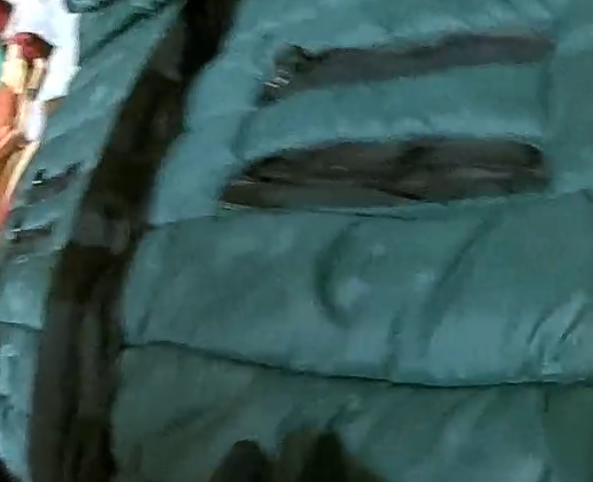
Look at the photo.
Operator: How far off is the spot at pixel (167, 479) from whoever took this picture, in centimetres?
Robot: 15.7 centimetres
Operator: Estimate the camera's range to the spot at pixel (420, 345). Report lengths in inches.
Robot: 4.3 inches
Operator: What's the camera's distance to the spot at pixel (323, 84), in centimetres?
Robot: 18.4 centimetres
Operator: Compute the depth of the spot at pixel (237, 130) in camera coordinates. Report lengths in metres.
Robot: 0.208 metres
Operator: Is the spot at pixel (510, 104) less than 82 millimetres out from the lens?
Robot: no
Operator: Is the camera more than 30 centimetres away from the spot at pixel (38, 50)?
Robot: yes
